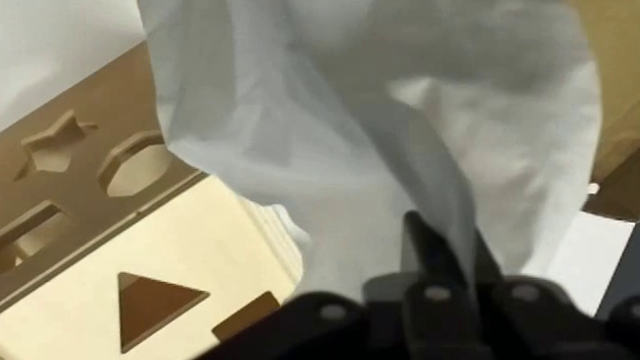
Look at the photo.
depth of the point at column 184, row 245 relative to the napkin located at column 357, row 15, how much more

around 144mm

depth of the point at column 127, row 333 relative to the point at column 517, row 120, how much more

around 169mm

Where along the depth axis is the point at column 530, row 229, counting from the camera?

around 166mm

